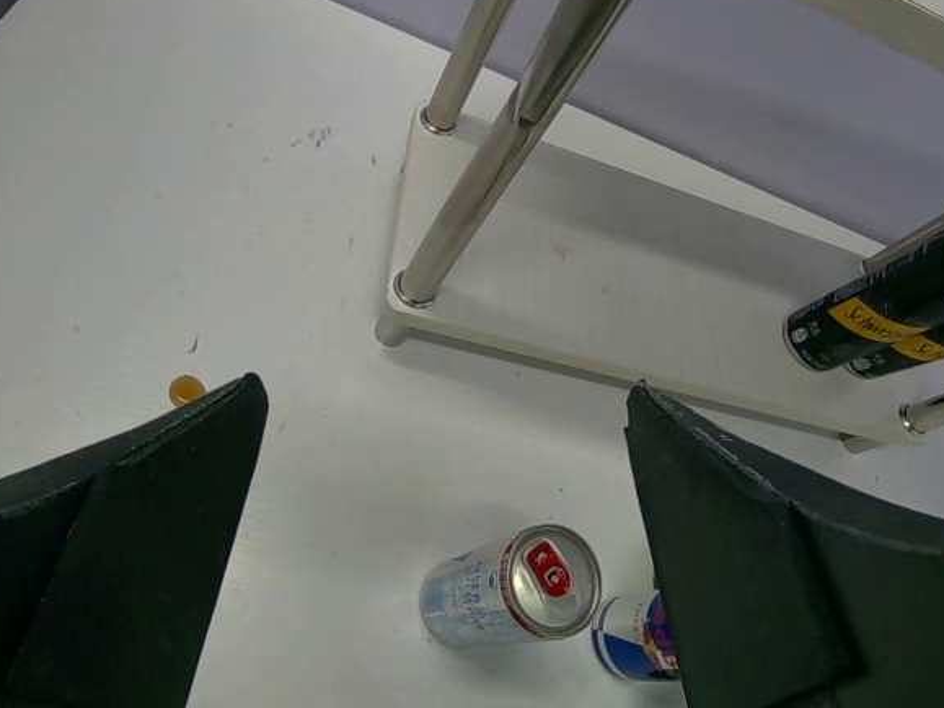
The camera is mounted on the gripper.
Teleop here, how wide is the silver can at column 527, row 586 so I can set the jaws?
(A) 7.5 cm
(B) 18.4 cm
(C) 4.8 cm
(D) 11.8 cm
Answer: C
